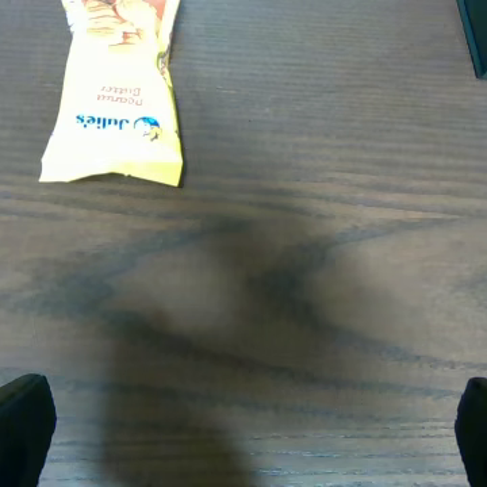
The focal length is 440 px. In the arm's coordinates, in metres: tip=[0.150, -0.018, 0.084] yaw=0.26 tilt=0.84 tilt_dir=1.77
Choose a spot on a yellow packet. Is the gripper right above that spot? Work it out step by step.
Yellow packet: pixel (115, 135)
Where the gripper would land: (232, 409)
Error right in the picture ≈ -0.059 m
Error up in the picture ≈ 0.119 m
Picture right, in the arm's axes = (cos(yaw), sin(yaw)) = (cos(0.26), sin(0.26)) = (0.966, 0.257)
Picture up, in the arm's axes = (-sin(yaw), cos(yaw)) = (-0.257, 0.966)
Move = error right · picture right + error up · picture up = -0.059 · (0.966, 0.257) + 0.119 · (-0.257, 0.966) = (-0.088, 0.100) m
Target = tip + move = (0.150, -0.018) + (-0.088, 0.100) = (0.062, 0.082) m
Distance to move = √((-0.088)² + 0.100²) = 0.133 m
Lined up (within 0.02 m)? 0.133 ≥ 0.02, so no
